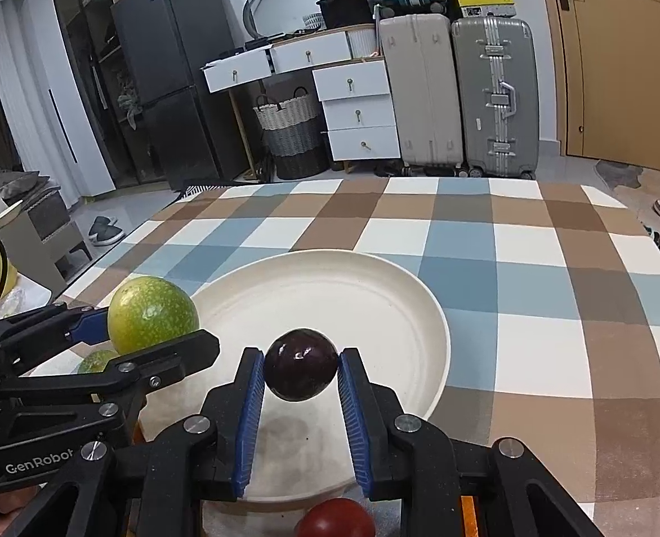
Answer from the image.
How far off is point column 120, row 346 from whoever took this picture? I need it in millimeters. 140 millimeters.
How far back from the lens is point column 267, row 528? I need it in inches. Approximately 5.2 inches.
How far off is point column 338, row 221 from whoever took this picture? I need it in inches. That's 14.7 inches.
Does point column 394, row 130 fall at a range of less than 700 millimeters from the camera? No
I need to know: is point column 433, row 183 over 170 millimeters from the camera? Yes
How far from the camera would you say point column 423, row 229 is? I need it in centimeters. 32.7 centimeters from the camera.
